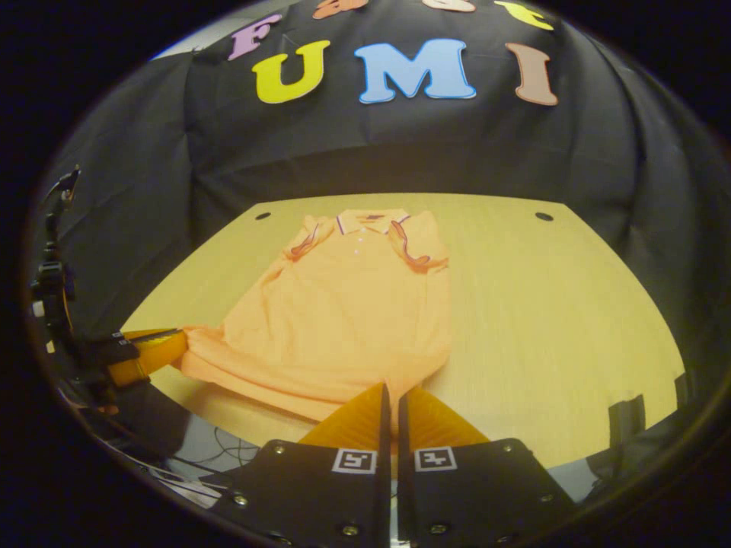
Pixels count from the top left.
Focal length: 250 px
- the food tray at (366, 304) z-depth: not visible
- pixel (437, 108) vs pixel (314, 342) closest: pixel (314, 342)
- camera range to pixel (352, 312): 339 mm
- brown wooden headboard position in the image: can't see any brown wooden headboard
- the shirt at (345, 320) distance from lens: 329 mm
